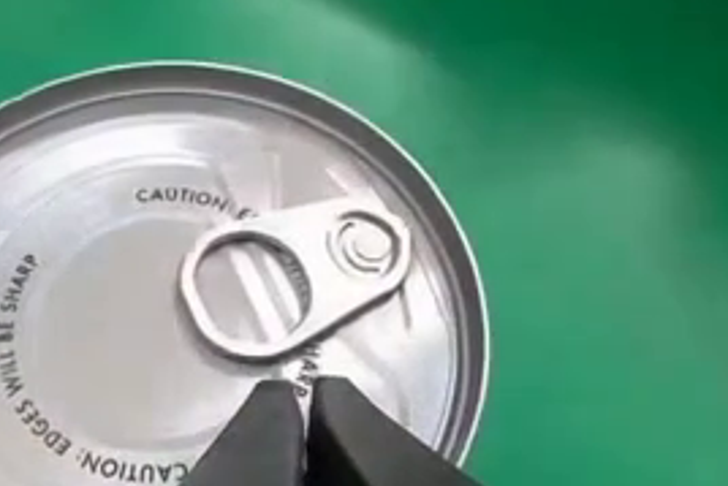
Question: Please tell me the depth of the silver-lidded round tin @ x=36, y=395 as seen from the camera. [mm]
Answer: 114 mm

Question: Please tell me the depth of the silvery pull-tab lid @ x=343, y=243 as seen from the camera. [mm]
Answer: 120 mm

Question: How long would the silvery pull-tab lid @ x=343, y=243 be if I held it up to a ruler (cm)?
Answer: 3.2 cm

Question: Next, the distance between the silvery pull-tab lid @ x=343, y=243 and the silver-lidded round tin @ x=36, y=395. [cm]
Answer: 4.5 cm

